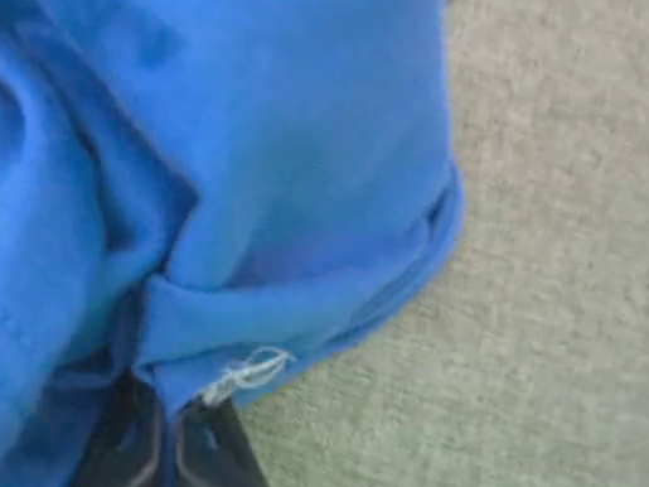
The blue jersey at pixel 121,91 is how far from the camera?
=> About 3.1 inches
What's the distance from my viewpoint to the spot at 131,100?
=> About 3.1 inches
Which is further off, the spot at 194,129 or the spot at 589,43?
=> The spot at 589,43
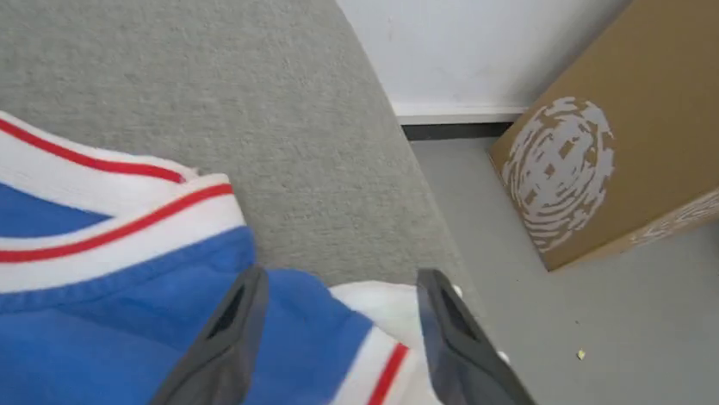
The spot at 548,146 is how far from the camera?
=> About 26.3 inches
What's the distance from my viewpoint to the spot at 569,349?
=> About 24.8 inches
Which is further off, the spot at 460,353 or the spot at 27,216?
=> The spot at 27,216
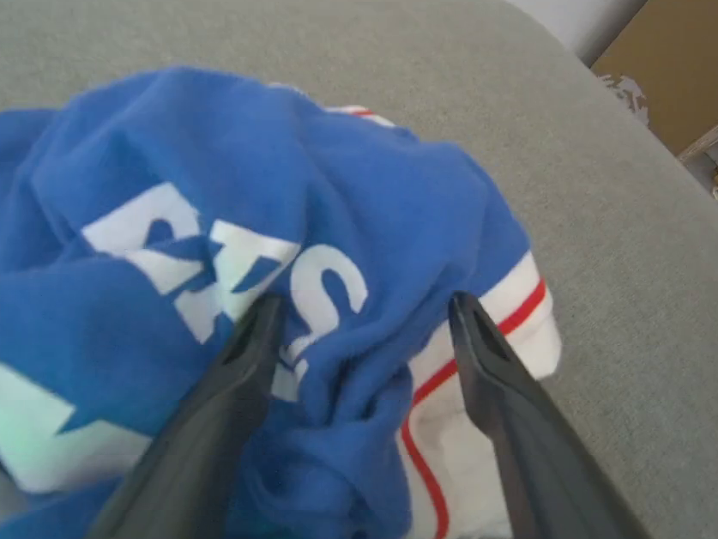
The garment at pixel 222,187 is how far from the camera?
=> About 3.9 inches
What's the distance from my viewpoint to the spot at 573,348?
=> About 7.9 inches
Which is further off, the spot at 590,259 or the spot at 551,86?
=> The spot at 551,86
